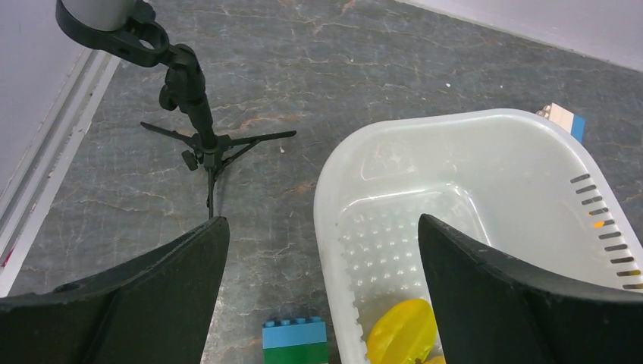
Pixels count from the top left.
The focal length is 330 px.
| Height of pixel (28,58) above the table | 30 mm |
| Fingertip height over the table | 244 mm |
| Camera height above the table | 389 mm |
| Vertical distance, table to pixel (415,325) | 49 mm |
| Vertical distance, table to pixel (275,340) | 32 mm |
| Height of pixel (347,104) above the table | 0 mm |
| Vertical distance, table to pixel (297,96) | 0 mm |
